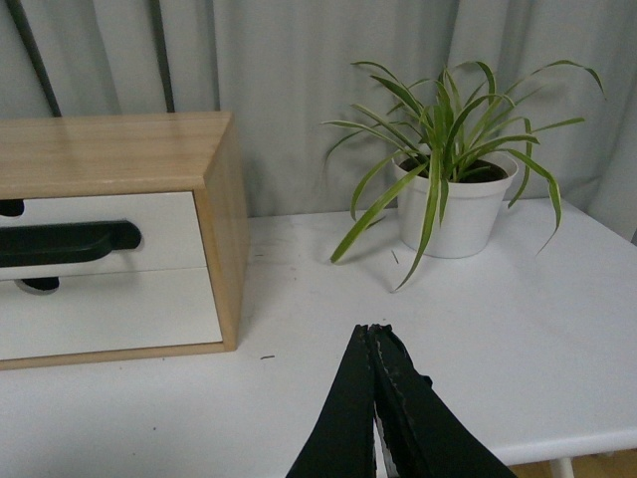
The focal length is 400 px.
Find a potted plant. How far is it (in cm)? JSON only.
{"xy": [452, 143], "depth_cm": 54.2}
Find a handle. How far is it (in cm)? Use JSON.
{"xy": [81, 241], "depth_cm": 32.7}
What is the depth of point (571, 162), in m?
0.678
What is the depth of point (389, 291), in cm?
52.7
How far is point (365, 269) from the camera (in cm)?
56.9
